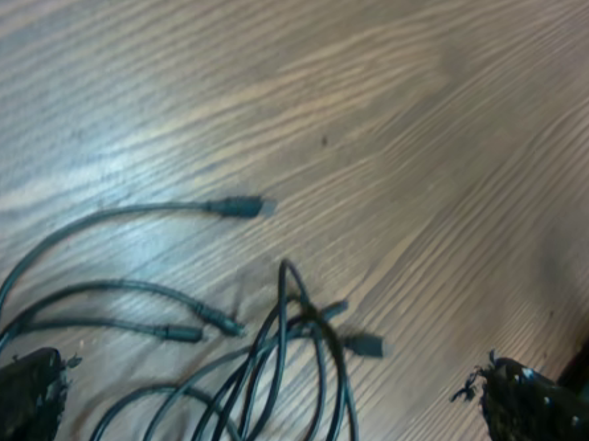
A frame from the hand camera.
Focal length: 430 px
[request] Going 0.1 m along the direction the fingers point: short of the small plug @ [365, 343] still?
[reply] Yes.
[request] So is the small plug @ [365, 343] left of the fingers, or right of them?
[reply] Right, I think.
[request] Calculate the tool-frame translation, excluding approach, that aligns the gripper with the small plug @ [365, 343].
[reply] Move 0.063 m to the right and 0.147 m down.
